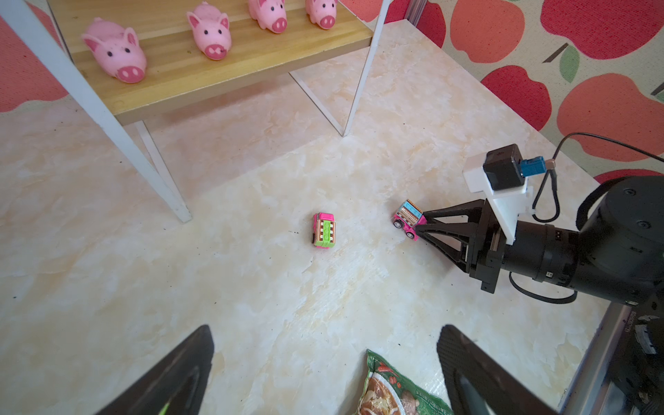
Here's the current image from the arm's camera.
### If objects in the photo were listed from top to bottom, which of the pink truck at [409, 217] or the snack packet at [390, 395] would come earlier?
the pink truck

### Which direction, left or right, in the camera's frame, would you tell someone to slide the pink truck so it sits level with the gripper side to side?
left

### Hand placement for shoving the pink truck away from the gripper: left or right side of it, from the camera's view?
left

